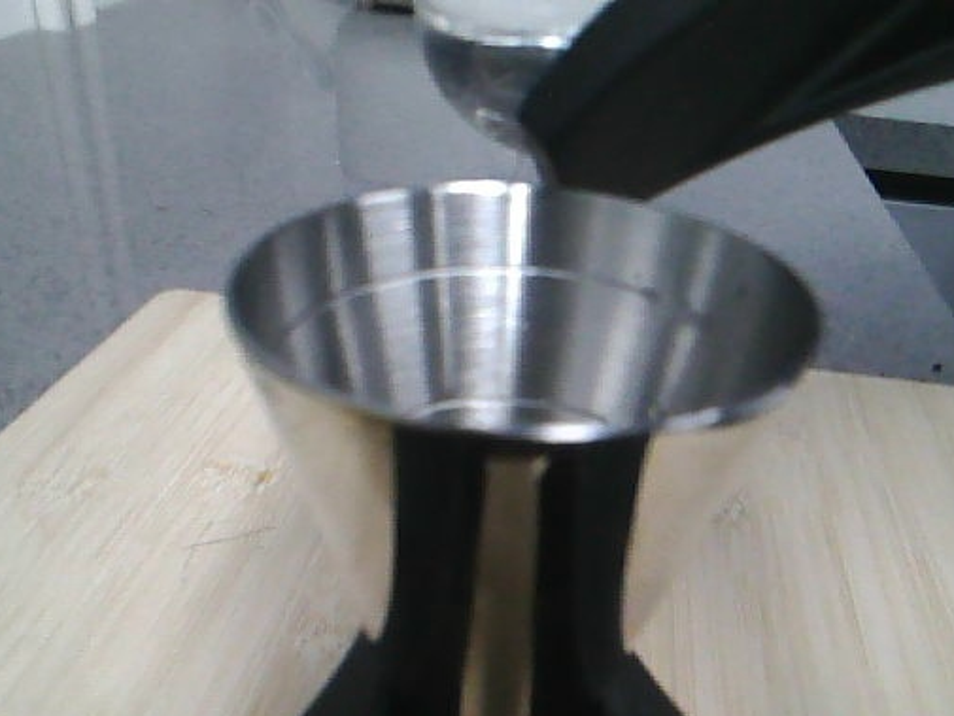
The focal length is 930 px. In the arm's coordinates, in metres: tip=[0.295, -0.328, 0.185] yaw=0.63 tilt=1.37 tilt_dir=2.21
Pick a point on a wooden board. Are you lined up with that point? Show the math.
Wooden board: pixel (119, 613)
Spot straight below the gripper: (488, 680)
Gap right in the image ≈ -0.077 m
Gap up in the image ≈ 0.066 m
Image right, in the arm's axes = (cos(yaw), sin(yaw)) = (cos(0.63), sin(0.63)) = (0.808, 0.589)
Image up, in the arm's axes = (-sin(yaw), cos(yaw)) = (-0.589, 0.808)
Move = gap right × image right + gap up × image up = -0.077 × (0.808, 0.589) + 0.066 × (-0.589, 0.808) = (-0.101, 0.008) m
Goal = tip + move = (0.295, -0.328) + (-0.101, 0.008) = (0.194, -0.320) m
Distance to move = √((-0.101)² + 0.008²) = 0.101 m
Lined up (within 0.02 m)? 0.101 ≥ 0.02, so no
